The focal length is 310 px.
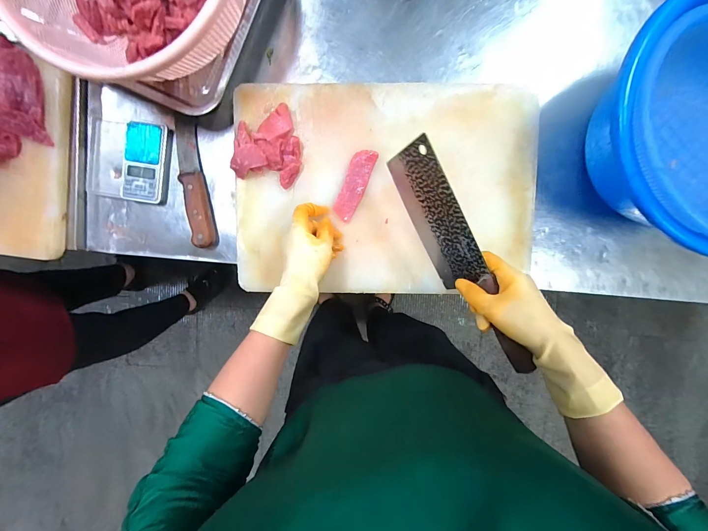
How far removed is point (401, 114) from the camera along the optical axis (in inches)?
17.47

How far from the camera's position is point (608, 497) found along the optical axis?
0.20 meters

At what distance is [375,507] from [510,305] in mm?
242

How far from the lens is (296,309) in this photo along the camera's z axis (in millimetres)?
352

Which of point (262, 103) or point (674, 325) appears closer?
point (262, 103)

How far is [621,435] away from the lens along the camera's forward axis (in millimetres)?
280

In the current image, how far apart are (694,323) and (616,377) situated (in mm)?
363

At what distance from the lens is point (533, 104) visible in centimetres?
44.5

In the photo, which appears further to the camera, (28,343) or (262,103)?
(28,343)

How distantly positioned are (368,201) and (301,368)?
32.1 cm

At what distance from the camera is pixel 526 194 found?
0.46 m

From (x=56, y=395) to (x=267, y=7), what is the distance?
1793mm

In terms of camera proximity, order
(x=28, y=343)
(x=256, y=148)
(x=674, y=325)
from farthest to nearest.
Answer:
(x=674, y=325) > (x=28, y=343) > (x=256, y=148)

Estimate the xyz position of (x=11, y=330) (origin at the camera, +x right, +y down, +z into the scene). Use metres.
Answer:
(-0.661, 0.125, 0.590)

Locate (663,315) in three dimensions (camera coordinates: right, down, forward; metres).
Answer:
(1.265, 0.204, 1.250)

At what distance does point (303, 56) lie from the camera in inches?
18.21

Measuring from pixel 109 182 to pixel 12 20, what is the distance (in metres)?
0.20

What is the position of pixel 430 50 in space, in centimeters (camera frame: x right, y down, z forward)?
(11.3, -31.8, 45.3)

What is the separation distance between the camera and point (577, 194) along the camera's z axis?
464mm

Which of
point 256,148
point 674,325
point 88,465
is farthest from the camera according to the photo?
point 88,465

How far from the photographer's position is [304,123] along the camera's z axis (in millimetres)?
451

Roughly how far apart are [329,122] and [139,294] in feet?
4.12

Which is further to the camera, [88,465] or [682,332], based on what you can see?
[88,465]
